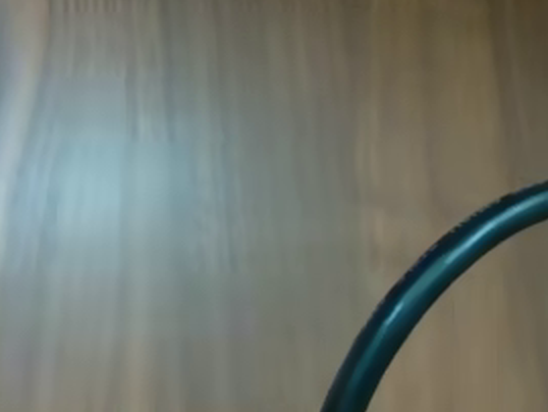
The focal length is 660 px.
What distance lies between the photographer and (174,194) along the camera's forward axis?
0.34 m

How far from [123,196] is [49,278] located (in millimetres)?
52

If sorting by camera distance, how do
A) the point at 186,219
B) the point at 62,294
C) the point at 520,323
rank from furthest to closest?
the point at 520,323 → the point at 186,219 → the point at 62,294

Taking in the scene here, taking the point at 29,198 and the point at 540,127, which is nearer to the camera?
the point at 29,198

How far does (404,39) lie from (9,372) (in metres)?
0.29

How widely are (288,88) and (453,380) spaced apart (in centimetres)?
19.2

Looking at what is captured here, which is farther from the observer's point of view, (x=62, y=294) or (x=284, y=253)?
(x=284, y=253)

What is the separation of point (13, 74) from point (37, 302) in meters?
0.11

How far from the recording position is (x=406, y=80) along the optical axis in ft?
1.34

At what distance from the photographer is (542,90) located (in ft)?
1.47

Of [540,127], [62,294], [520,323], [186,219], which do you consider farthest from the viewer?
[540,127]

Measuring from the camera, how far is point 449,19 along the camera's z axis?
43.2 centimetres

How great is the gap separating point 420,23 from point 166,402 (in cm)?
27.7

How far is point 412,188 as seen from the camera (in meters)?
0.39

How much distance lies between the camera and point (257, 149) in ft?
1.19

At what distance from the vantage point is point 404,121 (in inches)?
15.79

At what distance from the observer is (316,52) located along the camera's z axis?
15.36 inches

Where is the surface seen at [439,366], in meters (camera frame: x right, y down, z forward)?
(0.095, 0.092, 0.370)

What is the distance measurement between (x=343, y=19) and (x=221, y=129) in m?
0.11

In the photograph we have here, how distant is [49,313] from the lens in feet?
1.00

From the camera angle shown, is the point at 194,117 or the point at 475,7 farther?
the point at 475,7

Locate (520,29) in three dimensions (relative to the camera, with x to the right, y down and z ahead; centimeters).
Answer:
(17.1, -12.1, 45.3)

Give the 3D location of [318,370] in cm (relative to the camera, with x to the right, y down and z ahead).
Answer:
(2.4, 8.7, 34.4)
